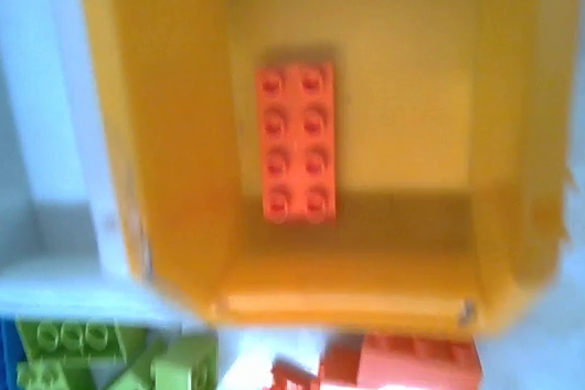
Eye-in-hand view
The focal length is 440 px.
The overall length of the orange lego seen at [294, 94] works out to 6.2 cm.
The distance between the lens and the green brick seen at [56, 388] is 24.3 cm.
The estimated width of the orange lego seen at [294, 94] is 3.0 cm.
